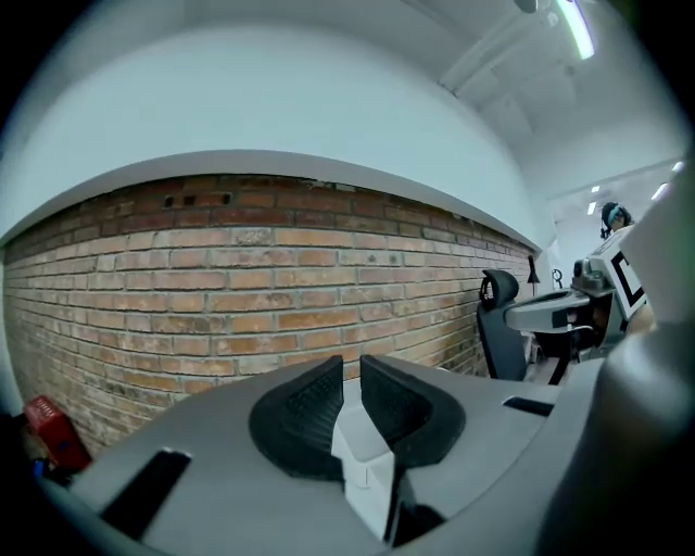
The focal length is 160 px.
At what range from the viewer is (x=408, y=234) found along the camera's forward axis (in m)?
0.583

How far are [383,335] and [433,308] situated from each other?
24.8 centimetres

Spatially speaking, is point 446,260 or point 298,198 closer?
point 298,198

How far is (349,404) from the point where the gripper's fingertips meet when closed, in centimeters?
33.3

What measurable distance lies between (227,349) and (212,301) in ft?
0.422

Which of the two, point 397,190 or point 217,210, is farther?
point 397,190

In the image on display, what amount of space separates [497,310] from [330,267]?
71.7 centimetres

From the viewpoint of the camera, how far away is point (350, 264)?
48.9 cm

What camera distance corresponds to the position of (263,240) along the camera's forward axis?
1.332 ft

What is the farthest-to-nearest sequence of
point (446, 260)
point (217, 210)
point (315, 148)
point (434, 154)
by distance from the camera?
point (446, 260), point (434, 154), point (217, 210), point (315, 148)

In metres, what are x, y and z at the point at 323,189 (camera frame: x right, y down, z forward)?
(-0.078, -0.276, 0.476)

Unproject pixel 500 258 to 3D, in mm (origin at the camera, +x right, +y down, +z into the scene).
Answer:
(1049, -126, 890)

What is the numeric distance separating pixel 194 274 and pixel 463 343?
1.052 metres

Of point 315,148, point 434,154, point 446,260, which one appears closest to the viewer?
point 315,148

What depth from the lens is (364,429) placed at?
0.255 meters

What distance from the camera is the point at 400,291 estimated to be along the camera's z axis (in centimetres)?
54.6

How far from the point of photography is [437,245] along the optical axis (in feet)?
2.088

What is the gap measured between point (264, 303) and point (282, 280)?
0.076 m

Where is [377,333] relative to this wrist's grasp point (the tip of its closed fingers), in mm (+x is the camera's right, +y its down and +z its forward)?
(85, 127, 390)

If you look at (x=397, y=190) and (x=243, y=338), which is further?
(x=397, y=190)

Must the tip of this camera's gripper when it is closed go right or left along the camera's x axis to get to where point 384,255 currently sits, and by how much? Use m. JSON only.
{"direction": "right", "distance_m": 0.116}

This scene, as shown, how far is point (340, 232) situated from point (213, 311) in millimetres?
413

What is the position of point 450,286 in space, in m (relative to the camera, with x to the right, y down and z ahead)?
(0.445, 0.039, 0.647)

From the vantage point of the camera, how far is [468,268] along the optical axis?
71.5 centimetres

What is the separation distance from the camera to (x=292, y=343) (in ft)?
1.343

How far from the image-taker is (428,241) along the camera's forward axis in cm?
61.9

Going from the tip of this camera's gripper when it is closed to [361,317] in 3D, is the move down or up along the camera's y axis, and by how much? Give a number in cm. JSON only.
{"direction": "down", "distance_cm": 6.9}
